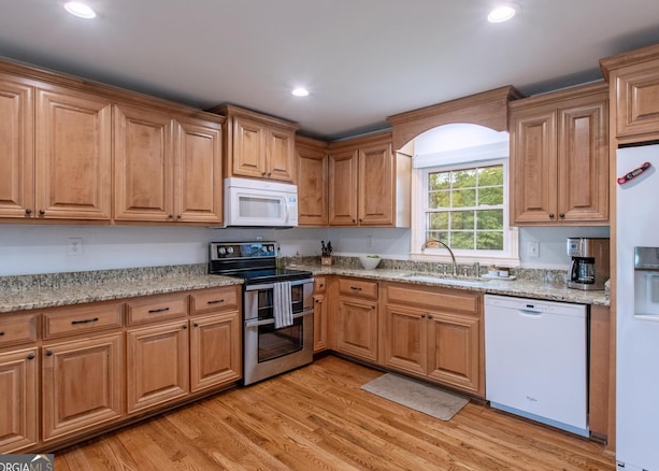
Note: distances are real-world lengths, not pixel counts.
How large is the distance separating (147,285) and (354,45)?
214 cm

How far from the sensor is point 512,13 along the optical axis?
183cm

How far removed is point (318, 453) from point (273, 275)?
1442 mm

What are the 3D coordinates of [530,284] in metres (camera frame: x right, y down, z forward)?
(1.53, 0.37, 2.80)

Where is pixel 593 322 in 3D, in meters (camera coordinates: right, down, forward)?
(1.63, 0.53, 2.27)

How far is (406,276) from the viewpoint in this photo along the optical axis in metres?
3.28

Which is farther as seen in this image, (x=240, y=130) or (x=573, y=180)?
(x=240, y=130)

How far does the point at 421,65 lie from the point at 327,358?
2.82 m

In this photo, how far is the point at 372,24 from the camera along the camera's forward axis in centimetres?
193

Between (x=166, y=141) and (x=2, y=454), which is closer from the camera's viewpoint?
(x=2, y=454)

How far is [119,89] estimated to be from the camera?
2522mm

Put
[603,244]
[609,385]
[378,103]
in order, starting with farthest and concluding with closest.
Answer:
[378,103] > [603,244] > [609,385]

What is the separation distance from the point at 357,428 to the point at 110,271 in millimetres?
2154

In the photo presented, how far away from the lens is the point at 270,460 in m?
2.10

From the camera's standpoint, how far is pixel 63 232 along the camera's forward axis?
258 centimetres

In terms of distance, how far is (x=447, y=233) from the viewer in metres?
3.68

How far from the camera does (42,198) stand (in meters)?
2.24

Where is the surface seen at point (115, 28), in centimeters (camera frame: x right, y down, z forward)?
(-115, -111, 194)

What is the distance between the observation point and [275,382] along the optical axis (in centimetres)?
315

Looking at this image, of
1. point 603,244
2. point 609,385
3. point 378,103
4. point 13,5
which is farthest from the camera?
point 378,103

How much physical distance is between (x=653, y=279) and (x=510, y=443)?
1.26 m

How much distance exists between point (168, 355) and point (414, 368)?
1967 mm

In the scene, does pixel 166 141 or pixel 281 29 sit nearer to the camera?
pixel 281 29
